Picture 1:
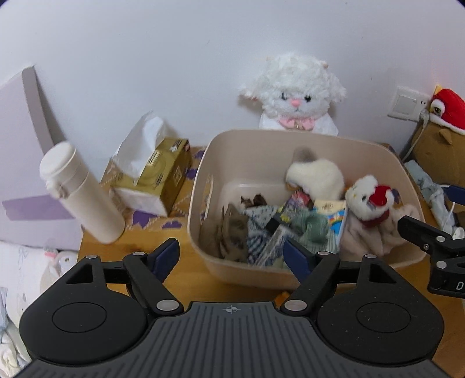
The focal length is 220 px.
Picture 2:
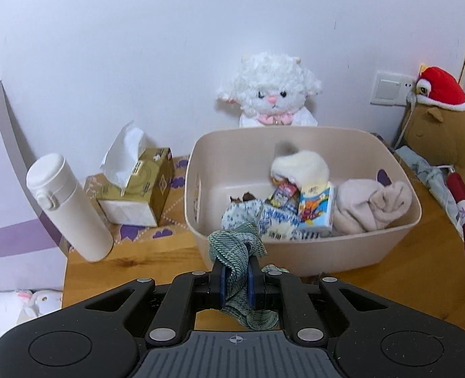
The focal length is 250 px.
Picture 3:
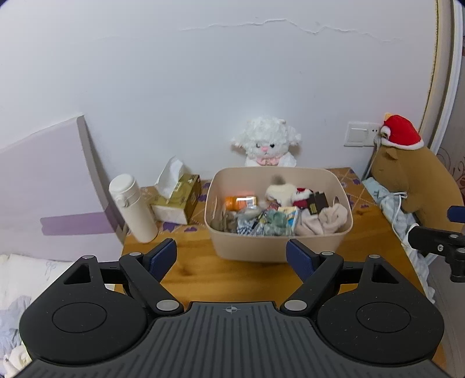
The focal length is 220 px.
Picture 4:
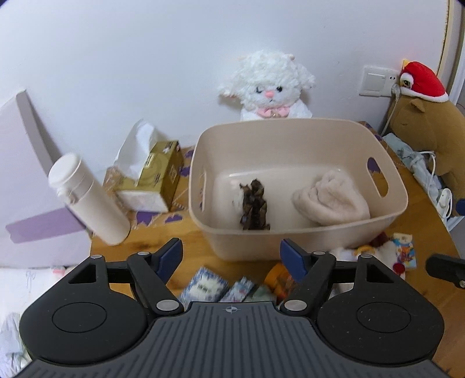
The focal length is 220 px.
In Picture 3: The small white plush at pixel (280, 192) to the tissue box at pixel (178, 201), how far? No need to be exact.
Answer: 0.25 m.
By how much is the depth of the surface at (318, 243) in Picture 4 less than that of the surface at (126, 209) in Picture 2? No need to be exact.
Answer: 0.13 m.
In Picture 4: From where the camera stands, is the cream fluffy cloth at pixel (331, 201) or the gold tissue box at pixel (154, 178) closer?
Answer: The cream fluffy cloth.
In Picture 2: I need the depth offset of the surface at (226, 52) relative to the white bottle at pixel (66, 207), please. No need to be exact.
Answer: 0.13 m.
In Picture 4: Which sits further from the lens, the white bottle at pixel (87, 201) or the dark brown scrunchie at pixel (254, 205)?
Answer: The dark brown scrunchie.
